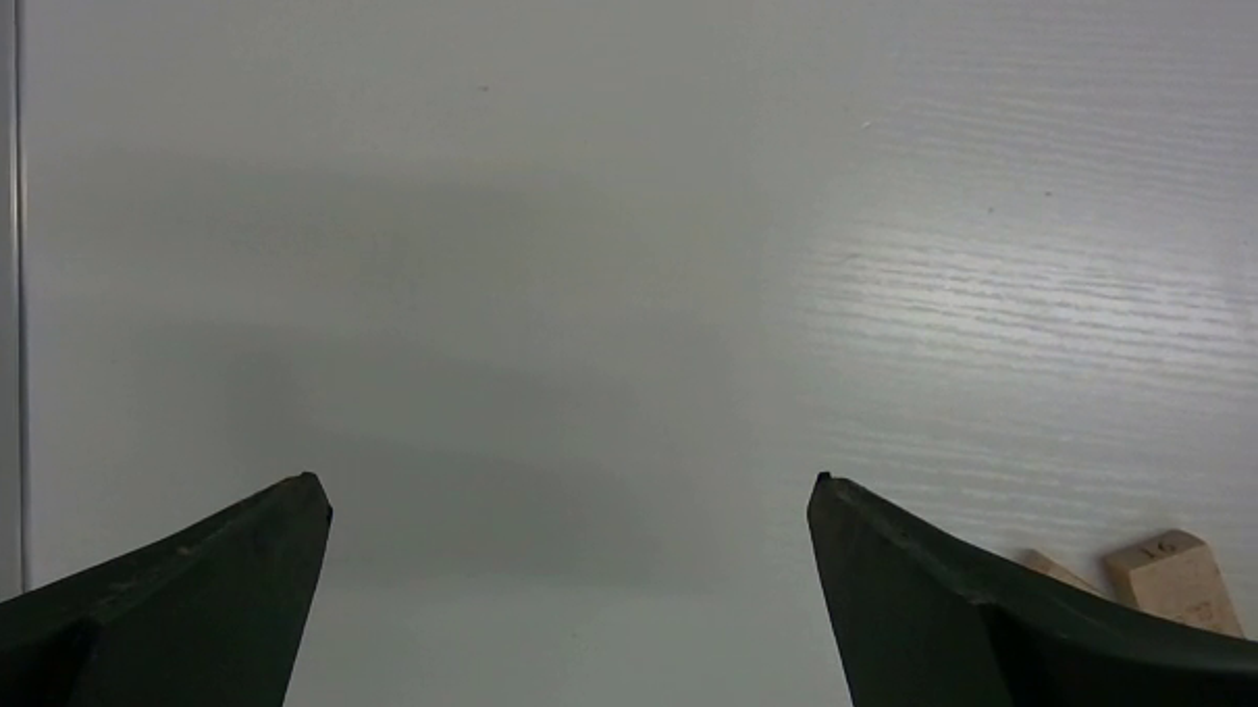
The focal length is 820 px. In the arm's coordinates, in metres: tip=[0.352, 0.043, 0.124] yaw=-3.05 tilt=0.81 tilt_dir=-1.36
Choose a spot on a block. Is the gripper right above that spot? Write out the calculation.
Block: pixel (1163, 577)
Where the gripper would land: (621, 424)
Offset right in the picture ≈ 0.161 m
Offset up in the picture ≈ -0.044 m
Picture right, in the arm's axes = (cos(yaw), sin(yaw)) = (cos(-3.05), sin(-3.05)) = (-0.996, -0.091)
Picture up, in the arm's axes = (-sin(yaw), cos(yaw)) = (0.091, -0.996)
Move = offset right × picture right + offset up × picture up = 0.161 × (-0.996, -0.091) + (-0.044) × (0.091, -0.996) = (-0.164, 0.029) m
New position = tip + move = (0.352, 0.043) + (-0.164, 0.029) = (0.188, 0.072) m
Distance to move = √((-0.164)² + 0.029²) = 0.167 m
Lined up (within 0.02 m)? 0.167 ≥ 0.02, so no
